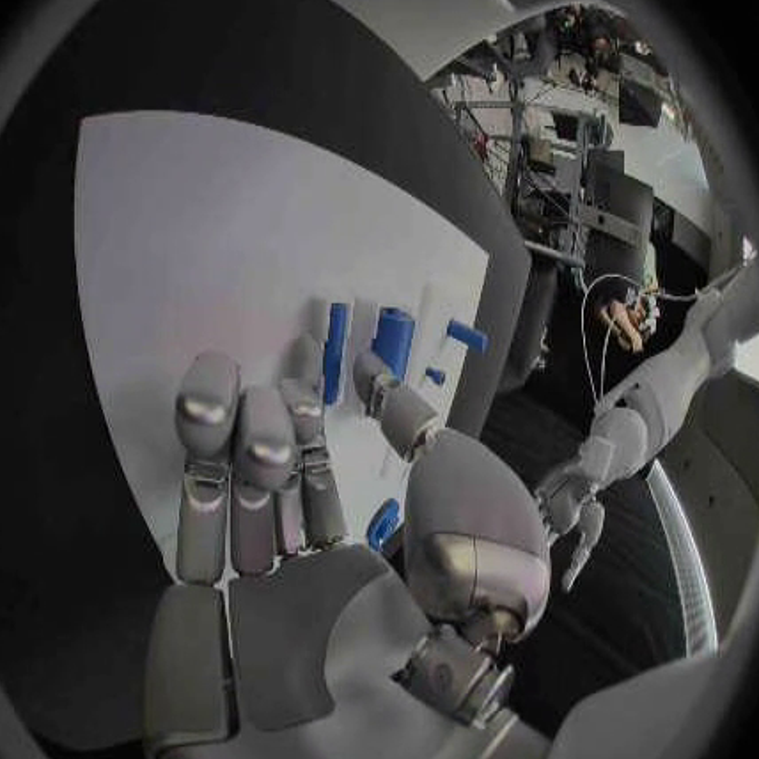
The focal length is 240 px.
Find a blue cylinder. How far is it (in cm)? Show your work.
Position in the image: (394, 334)
Edges: (375, 339), (410, 346)
Apparent span = sqrt((410 - 375)**2 + (346 - 339)**2) = 36 px
Real span ~ 2.3 cm
Distance = focal length * real span / apparent span = 240 * 2.3 / 36 = 15.3 cm
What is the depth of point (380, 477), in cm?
26.8
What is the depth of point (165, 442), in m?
0.096
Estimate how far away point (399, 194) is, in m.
0.135
